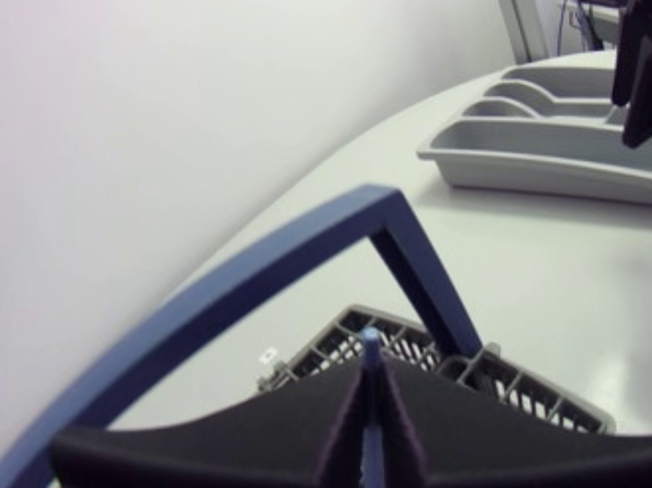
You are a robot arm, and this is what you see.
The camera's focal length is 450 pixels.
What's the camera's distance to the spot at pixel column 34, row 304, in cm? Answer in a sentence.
The z-distance from the camera to the spot at pixel column 34, row 304 is 50.4 cm.

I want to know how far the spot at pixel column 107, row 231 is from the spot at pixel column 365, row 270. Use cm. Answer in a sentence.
The Euclidean distance from the spot at pixel column 107, row 231 to the spot at pixel column 365, row 270 measures 36.1 cm.

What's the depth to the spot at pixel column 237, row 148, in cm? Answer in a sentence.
The depth of the spot at pixel column 237, row 148 is 67.9 cm.

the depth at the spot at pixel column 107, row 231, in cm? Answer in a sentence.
The distance from the camera to the spot at pixel column 107, row 231 is 56.5 cm.

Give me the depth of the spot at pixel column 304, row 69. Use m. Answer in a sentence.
In this image, the depth of the spot at pixel column 304, row 69 is roughly 0.736 m.

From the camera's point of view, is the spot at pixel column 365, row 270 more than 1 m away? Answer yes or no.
no

